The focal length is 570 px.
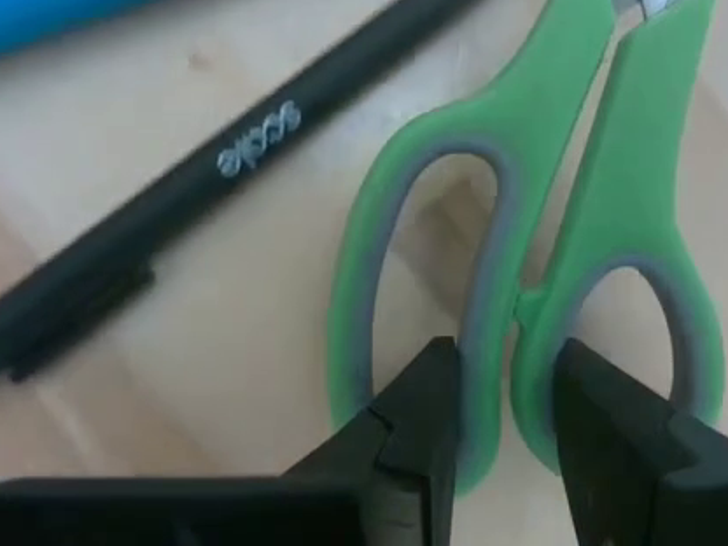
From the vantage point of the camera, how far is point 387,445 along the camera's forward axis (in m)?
0.07

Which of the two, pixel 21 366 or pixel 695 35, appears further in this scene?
pixel 21 366

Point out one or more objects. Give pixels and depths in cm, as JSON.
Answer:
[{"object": "black pen", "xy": [217, 181], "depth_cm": 11.2}, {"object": "green scissors", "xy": [615, 193], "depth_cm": 9.1}]

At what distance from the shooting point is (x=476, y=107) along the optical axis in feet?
0.30

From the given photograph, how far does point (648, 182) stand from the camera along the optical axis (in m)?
0.09

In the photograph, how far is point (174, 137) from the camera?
0.384 ft

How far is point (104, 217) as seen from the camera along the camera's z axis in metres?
0.12

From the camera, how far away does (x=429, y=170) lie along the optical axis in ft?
0.40

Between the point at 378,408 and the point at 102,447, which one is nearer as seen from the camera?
the point at 378,408

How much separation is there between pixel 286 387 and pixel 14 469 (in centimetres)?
4.9

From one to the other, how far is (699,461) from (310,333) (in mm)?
78

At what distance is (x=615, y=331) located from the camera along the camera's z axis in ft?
0.41

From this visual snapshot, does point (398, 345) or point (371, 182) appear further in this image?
point (398, 345)

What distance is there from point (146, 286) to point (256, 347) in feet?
0.08

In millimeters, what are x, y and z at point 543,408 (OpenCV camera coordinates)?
(31, 23, 95)

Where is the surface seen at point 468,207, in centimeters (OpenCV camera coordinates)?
(2.3, -1.4, 12.3)

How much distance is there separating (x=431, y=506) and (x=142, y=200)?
78 mm

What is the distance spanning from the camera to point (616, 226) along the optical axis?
9.2cm
